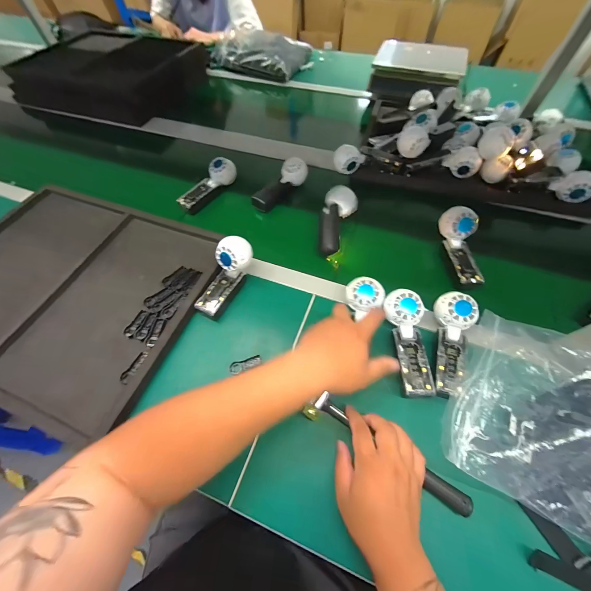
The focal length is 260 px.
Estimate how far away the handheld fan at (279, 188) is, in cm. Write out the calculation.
Edges: (303, 161), (258, 209)
Actual size ≈ 16.5 cm
Apparent size = √((303 - 258)² + (209 - 161)²) = 66 px
Depth = focal length × actual size / apparent size = 260 × 16.5 / 66 = 65.0 cm
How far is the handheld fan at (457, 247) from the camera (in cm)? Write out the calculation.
Edges: (457, 206), (464, 286)
Actual size ≈ 15.7 cm
Apparent size = √((464 - 457)² + (286 - 206)²) = 80 px
Depth = focal length × actual size / apparent size = 260 × 15.7 / 80 = 51.0 cm
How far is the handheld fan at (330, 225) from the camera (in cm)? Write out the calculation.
Edges: (350, 188), (321, 255)
Actual size ≈ 15.6 cm
Apparent size = √((350 - 321)² + (255 - 188)²) = 73 px
Depth = focal length × actual size / apparent size = 260 × 15.6 / 73 = 55.6 cm
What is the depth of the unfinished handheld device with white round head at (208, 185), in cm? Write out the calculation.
Edges: (232, 161), (186, 211)
Actual size ≈ 16.7 cm
Apparent size = √((232 - 186)² + (211 - 161)²) = 68 px
Depth = focal length × actual size / apparent size = 260 × 16.7 / 68 = 63.9 cm
